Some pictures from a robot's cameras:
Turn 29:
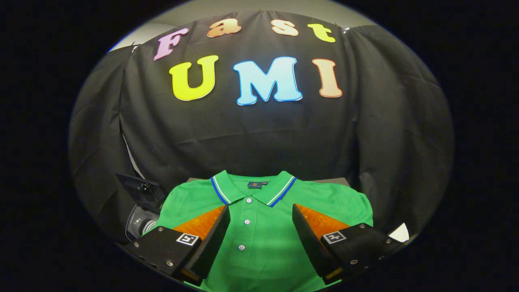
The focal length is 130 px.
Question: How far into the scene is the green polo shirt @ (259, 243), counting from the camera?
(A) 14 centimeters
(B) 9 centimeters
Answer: (A) 14 centimeters

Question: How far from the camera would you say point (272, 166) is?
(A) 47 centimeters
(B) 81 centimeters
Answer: (B) 81 centimeters

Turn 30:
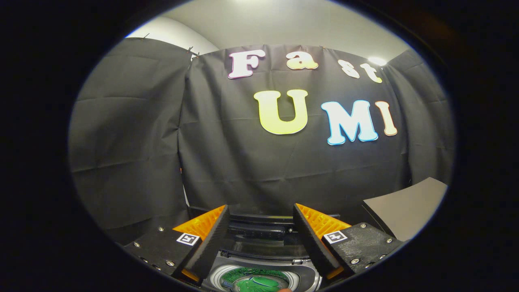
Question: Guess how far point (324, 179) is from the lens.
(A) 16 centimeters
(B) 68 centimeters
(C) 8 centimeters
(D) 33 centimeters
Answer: (B) 68 centimeters

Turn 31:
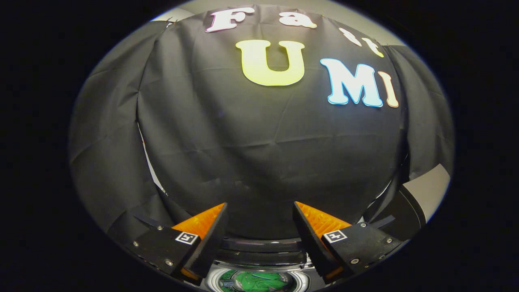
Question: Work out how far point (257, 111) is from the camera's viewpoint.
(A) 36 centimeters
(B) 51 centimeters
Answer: (B) 51 centimeters

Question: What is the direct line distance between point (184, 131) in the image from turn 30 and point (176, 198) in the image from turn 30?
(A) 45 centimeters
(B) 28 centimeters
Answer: (A) 45 centimeters

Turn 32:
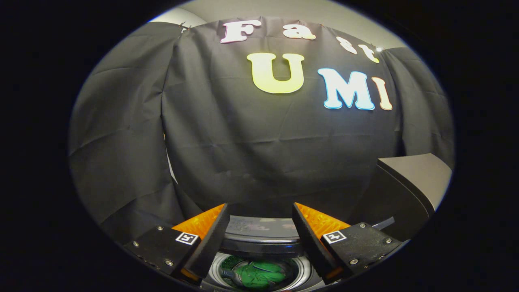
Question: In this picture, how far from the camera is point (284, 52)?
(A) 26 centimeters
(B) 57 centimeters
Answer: (B) 57 centimeters

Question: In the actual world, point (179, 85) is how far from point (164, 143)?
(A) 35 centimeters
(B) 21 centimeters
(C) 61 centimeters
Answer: (A) 35 centimeters

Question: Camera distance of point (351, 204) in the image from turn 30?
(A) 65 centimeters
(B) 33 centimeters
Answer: (A) 65 centimeters

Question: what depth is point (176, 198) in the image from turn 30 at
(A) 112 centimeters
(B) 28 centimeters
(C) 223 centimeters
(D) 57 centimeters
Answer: (D) 57 centimeters

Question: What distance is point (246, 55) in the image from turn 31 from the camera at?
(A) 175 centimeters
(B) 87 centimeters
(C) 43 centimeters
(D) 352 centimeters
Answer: (C) 43 centimeters

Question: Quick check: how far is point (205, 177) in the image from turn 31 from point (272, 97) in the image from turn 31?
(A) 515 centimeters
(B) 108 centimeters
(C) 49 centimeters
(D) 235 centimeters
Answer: (C) 49 centimeters

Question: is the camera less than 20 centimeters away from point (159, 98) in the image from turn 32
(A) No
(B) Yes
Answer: (A) No

